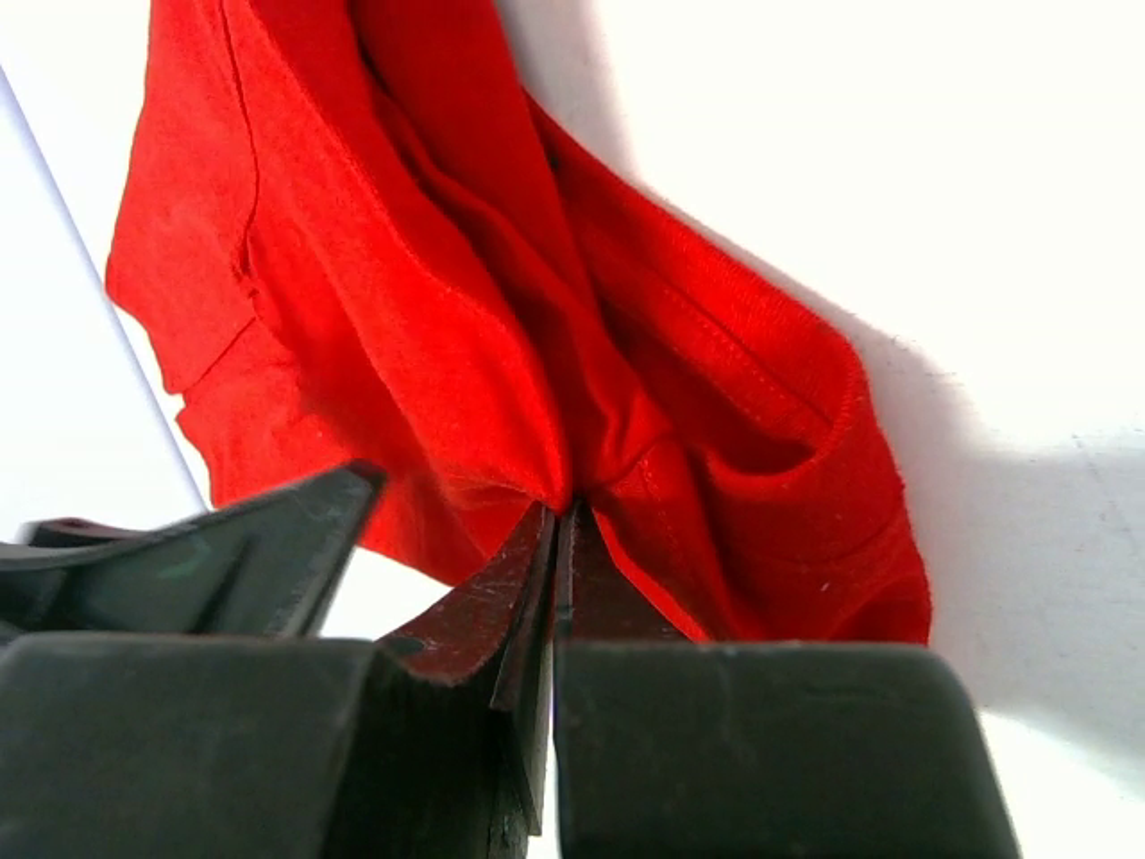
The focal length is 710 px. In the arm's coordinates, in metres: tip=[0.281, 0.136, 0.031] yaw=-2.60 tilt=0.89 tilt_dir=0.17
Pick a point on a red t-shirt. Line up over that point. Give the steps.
Red t-shirt: at (448, 305)
Spot straight below the gripper: (620, 481)
Offset right in the picture ≈ -0.024 m
Offset up in the picture ≈ 0.042 m
Picture right, in the arm's axes = (cos(yaw), sin(yaw)) = (cos(-2.60), sin(-2.60)) = (-0.857, -0.516)
Picture up, in the arm's axes = (-sin(yaw), cos(yaw)) = (0.516, -0.857)
Move = offset right · picture right + offset up · picture up = -0.024 · (-0.857, -0.516) + 0.042 · (0.516, -0.857) = (0.042, -0.024) m
Goal = tip + move = (0.281, 0.136) + (0.042, -0.024) = (0.323, 0.112) m
Distance to move = √(0.042² + (-0.024)²) = 0.048 m
Lined up to begin with (within 0.02 m)? 0.048 ≥ 0.02, so no
